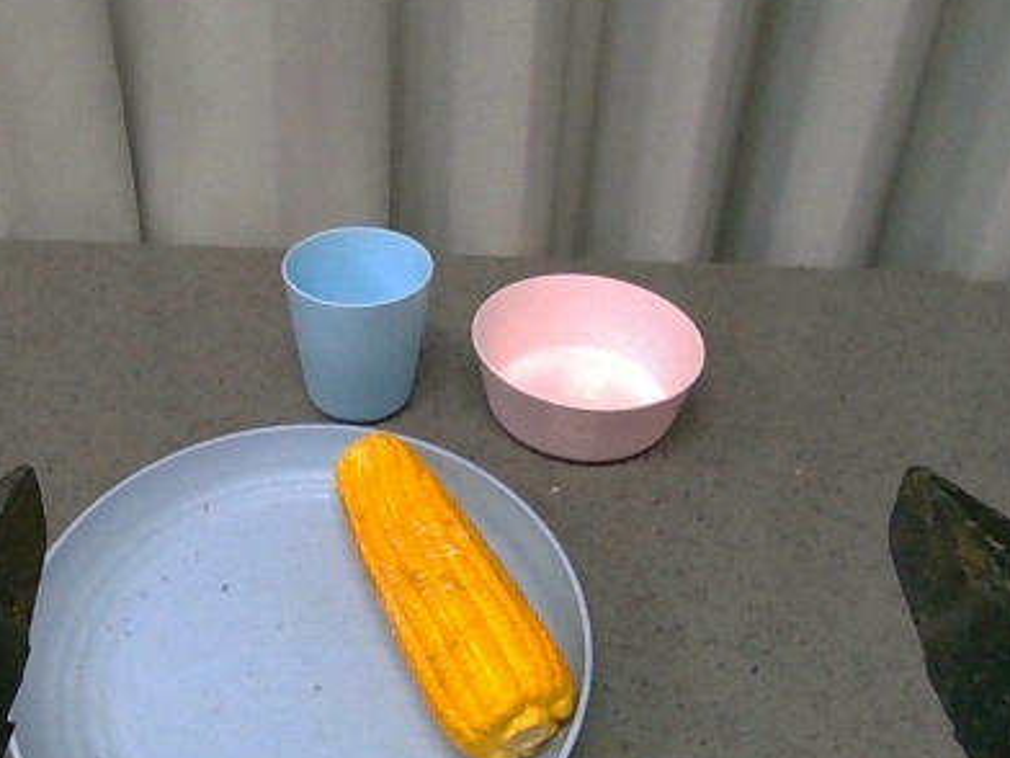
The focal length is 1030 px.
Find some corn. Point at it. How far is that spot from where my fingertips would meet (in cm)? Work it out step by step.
Where the fingertips would meet: pixel (445, 493), depth ≈ 10.0 cm
Corn: pixel (493, 674), depth ≈ 35.7 cm
Ahead = object depth - fingertip depth = 35.7 - 10.0 = 25.7 cm
Right of the fingertips ≈ 3.7 cm
Down from the fingertips ≈ 12.1 cm
Total distance = √(ahead² + right² + down²) = √(25.7² + 3.7² + 12.1²) = 28.6 cm
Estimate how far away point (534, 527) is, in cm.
44.0
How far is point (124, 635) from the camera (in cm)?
42.6
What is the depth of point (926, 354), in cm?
59.9
